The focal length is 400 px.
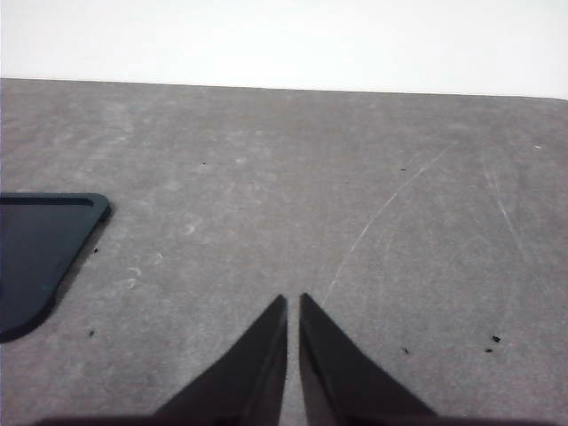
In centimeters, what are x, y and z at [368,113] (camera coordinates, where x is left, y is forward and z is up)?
(-12.0, 62.1, 15.3)

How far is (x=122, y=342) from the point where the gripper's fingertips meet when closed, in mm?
172

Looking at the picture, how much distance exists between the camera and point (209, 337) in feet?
0.834

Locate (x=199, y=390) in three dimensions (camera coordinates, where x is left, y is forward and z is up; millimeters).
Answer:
(17, 73, -33)

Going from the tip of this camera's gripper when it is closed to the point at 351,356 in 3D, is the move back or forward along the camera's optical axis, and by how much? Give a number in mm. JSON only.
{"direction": "back", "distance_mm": 39}

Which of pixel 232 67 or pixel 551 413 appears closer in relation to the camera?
pixel 551 413

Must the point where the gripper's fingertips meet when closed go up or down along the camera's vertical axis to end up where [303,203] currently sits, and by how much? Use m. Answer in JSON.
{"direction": "up", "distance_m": 0.038}

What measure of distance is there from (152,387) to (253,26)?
576mm

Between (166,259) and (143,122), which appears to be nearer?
(166,259)

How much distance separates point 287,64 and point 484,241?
458 millimetres

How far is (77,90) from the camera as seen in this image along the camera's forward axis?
0.652 metres

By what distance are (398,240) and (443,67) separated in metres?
0.453

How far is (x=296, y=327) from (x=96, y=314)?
133 mm

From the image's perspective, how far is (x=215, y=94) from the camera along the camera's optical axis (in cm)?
66.4

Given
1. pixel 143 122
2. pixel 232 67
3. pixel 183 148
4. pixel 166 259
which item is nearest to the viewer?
pixel 166 259

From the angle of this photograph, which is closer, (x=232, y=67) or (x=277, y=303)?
(x=277, y=303)

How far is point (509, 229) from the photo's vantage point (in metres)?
0.370

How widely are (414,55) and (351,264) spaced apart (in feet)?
1.593

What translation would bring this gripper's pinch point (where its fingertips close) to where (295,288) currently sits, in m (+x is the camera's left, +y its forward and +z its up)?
(-0.002, 0.171, -0.027)

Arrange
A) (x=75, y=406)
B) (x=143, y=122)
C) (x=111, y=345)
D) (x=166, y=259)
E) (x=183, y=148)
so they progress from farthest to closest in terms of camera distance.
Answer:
(x=143, y=122) > (x=183, y=148) > (x=166, y=259) > (x=111, y=345) > (x=75, y=406)

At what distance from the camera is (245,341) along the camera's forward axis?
0.092 meters

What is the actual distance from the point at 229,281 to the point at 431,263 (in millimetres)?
162

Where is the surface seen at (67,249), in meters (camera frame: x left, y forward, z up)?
(0.171, 0.308, -0.029)

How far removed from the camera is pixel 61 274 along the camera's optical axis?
283 millimetres

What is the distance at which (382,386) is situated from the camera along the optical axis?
0.241ft

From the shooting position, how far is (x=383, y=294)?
0.962ft

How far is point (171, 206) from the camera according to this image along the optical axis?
379 millimetres
